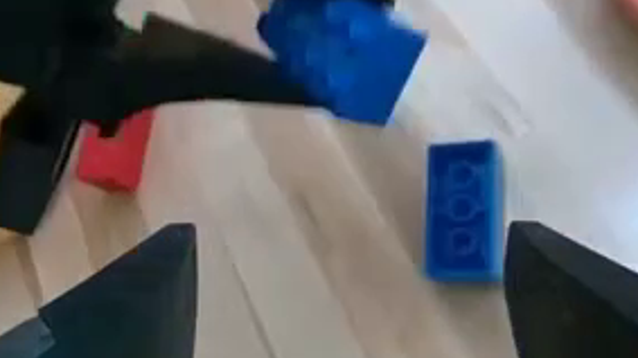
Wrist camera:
Operator: Laying a cloth over one half of the frame, left or right, which half leaves the blue block at 465,165 uncovered?
Robot: left
Operator: If the camera pans left, will the blue block at 465,165 drift toward the middle of the frame?
Robot: no
